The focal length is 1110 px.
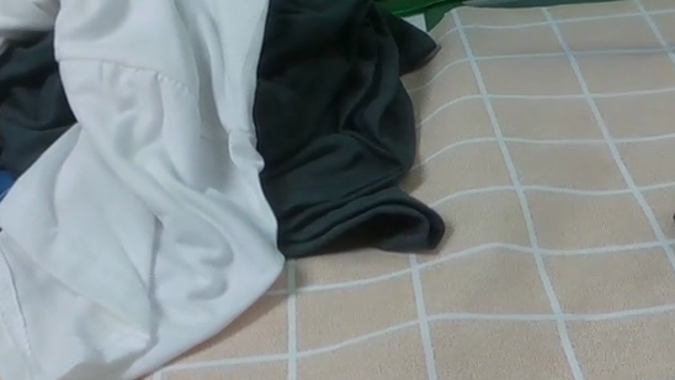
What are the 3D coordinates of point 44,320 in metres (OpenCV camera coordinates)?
(-0.106, 0.047, 0.401)

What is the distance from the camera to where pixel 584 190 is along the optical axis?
1.484ft

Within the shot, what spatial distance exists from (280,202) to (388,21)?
153 millimetres

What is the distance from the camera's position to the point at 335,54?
1.733ft

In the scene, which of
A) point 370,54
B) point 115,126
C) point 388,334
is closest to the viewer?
point 388,334

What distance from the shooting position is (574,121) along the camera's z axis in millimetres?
502

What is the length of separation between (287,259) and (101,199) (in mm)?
78

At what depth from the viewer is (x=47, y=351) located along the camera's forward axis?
15.14 inches

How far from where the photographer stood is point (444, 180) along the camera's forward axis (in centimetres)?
46.8

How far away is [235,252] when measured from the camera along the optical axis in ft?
1.381

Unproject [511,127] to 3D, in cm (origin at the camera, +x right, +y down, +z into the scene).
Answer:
(7.8, -2.8, 50.3)

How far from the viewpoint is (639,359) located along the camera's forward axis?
0.361 m

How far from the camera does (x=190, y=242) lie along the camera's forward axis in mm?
424

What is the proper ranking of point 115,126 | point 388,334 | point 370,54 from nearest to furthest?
point 388,334 → point 115,126 → point 370,54

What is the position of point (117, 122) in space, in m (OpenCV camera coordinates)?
(-0.089, -0.027, 0.450)

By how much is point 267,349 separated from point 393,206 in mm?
78

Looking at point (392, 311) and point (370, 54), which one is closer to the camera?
point (392, 311)

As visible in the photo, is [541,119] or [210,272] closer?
[210,272]

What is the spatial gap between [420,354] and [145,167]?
0.139m

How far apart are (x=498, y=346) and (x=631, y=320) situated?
0.047 m

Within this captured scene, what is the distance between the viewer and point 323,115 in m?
0.503

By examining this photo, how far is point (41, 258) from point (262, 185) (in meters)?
0.093

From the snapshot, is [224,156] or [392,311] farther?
[224,156]
